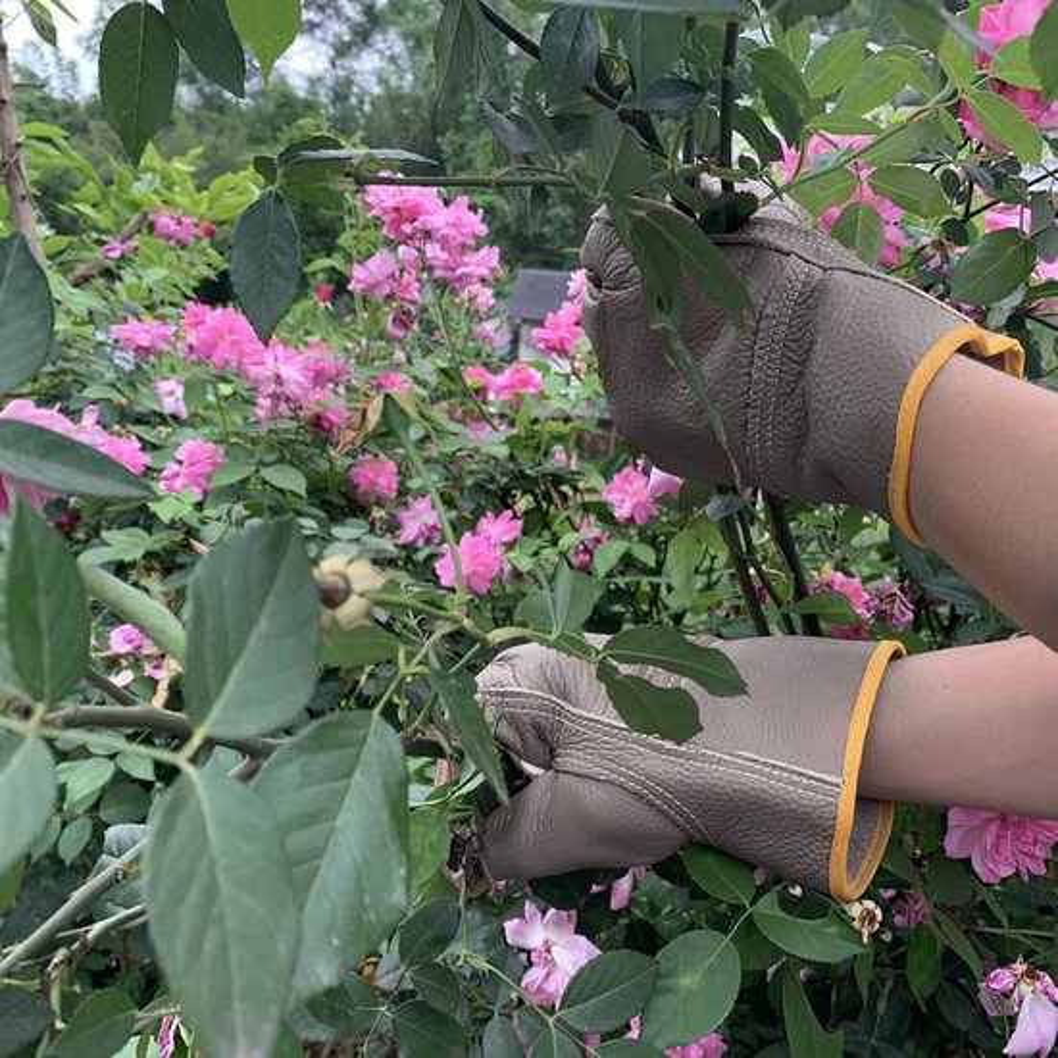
- closer to camera: the large green leaf located at column 341, row 839 or the glove finger located at column 574, row 830?
= large green leaf
- Can you estimate how long the glove finger located at column 574, row 830 is, in cm? Number only.
= 8.3
- For my lab report, what is the width of the leather gardening glove located at column 781, row 364, in cm? Number only.
= 10.8
- Determine whether the glove finger located at column 574, row 830 is wider than 9 centimeters.
= No.
